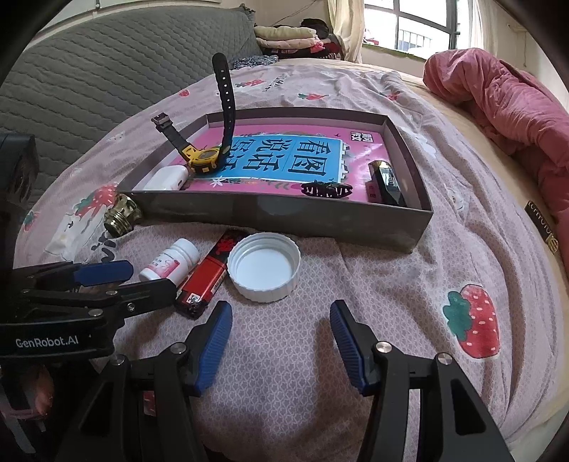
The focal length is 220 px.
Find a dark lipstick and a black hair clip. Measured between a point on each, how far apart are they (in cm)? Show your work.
Dark lipstick: pixel (385, 187), depth ~ 15.1 cm
Black hair clip: pixel (325, 188), depth ~ 16.8 cm
Offset across the image ~ 4.5 cm
Depth offset = 16.8 - 15.1 = 1.7 cm
Distance = sqrt(offset across the image**2 + depth offset**2) = sqrt(4.5**2 + 1.7**2) = 4.8 cm
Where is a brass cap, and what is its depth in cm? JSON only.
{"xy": [122, 215], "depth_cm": 17.4}
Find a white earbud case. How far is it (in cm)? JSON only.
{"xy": [166, 179], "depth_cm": 19.5}
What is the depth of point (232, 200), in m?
0.154
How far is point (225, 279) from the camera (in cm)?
15.2
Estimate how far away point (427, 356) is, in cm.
10.3
